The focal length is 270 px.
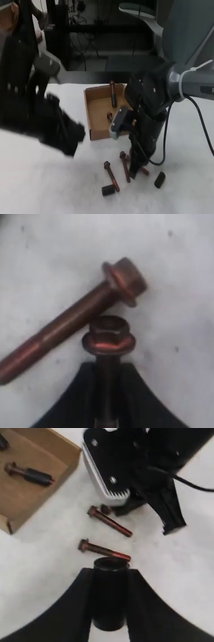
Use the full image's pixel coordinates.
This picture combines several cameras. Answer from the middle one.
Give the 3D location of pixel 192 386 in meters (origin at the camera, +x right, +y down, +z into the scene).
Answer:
(0.041, 0.031, 0.133)

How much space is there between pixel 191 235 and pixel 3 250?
7.8 cm

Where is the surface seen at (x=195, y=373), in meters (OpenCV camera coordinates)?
(0.041, 0.025, 0.131)

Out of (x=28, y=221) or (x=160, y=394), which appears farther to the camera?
(x=160, y=394)

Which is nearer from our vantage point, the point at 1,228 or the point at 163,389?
the point at 1,228

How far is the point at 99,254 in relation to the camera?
0.11 metres

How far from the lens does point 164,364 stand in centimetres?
12.9

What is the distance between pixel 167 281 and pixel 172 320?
18 millimetres

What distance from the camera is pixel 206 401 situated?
0.14 metres

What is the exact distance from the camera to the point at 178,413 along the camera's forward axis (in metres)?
0.14

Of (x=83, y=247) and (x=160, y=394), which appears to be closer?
(x=83, y=247)

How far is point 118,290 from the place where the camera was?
102 mm

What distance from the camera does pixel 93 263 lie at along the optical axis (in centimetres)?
11.5

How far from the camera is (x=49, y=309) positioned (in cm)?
12.1

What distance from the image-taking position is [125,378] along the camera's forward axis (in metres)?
0.10

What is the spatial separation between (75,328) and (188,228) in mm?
62

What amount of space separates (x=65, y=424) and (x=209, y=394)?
0.281 feet
